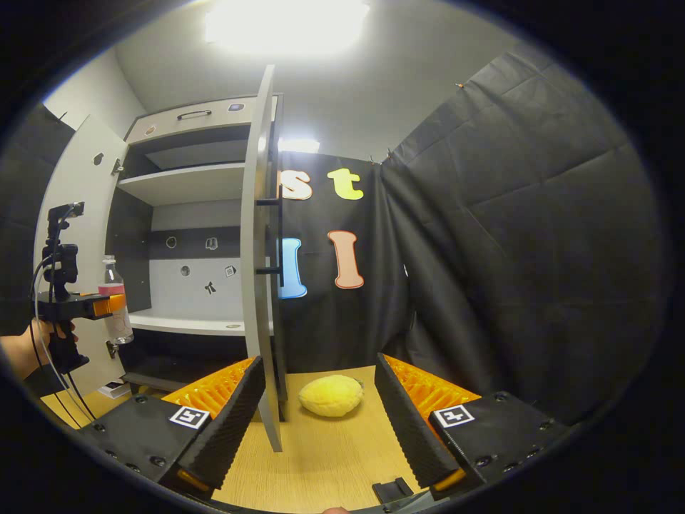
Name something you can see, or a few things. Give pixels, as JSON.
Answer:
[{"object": "bottle", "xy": [119, 325]}, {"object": "wooden table", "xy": [327, 457]}]

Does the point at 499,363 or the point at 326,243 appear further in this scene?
the point at 326,243

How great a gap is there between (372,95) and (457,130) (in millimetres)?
1434

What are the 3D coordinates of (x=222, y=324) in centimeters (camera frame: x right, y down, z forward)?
(-30.4, 19.6, 49.9)

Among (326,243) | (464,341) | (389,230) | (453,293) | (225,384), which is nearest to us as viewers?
(225,384)

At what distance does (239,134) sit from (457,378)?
1.263 m

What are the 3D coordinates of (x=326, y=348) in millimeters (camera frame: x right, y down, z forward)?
(-63, 452, 915)

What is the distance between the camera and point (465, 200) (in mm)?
733

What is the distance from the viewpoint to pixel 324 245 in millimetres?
1038

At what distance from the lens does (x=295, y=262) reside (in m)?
0.953

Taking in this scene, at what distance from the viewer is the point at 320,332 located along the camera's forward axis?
923 millimetres

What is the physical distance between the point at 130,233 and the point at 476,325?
4.098 ft

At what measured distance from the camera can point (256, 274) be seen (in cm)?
24.1

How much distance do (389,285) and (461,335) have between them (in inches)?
18.13

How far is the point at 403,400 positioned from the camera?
0.287 feet

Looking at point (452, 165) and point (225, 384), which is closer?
point (225, 384)

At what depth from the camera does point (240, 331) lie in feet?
1.463

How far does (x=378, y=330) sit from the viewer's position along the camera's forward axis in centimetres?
101.4
